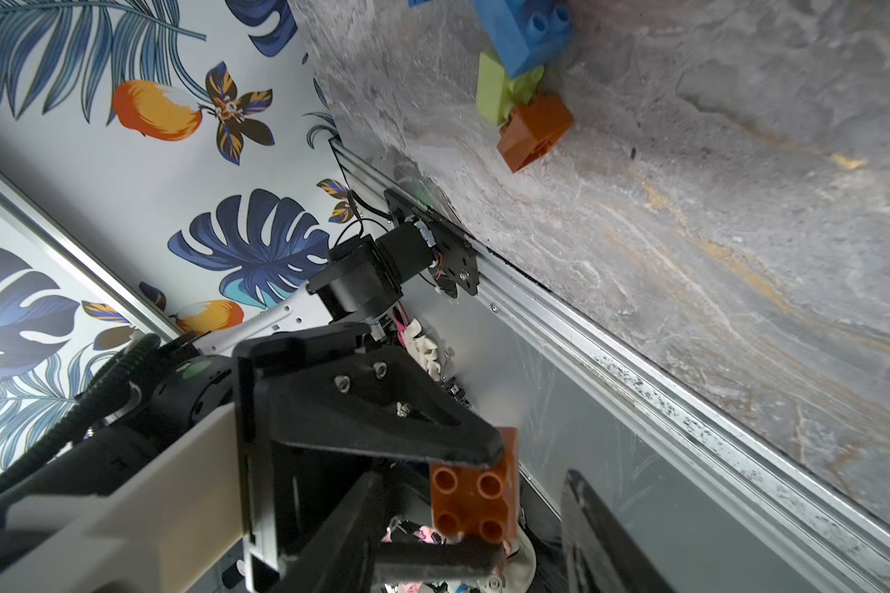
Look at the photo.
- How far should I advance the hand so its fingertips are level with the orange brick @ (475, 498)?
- 11 millimeters
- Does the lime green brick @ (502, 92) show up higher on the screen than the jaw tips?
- yes
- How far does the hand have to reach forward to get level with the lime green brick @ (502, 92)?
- 150 millimeters
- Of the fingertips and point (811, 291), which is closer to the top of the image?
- point (811, 291)
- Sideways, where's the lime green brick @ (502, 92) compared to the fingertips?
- right 15 millimeters
